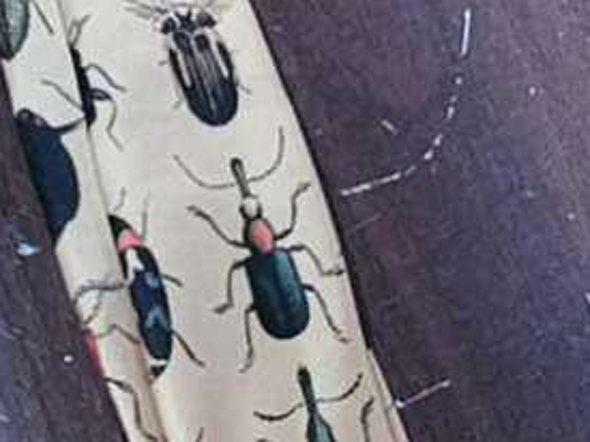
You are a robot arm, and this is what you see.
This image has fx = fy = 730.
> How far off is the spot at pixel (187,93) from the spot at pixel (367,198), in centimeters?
Just about 3.6 cm.
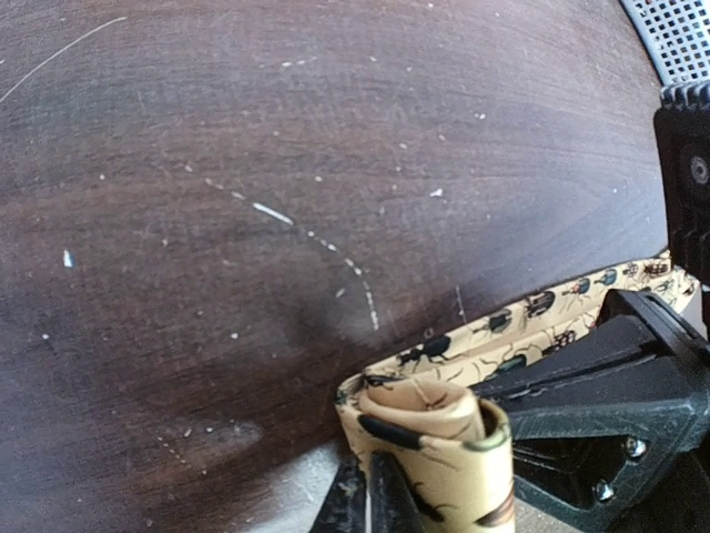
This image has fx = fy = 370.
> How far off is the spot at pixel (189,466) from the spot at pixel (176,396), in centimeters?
Just about 2.2 cm.
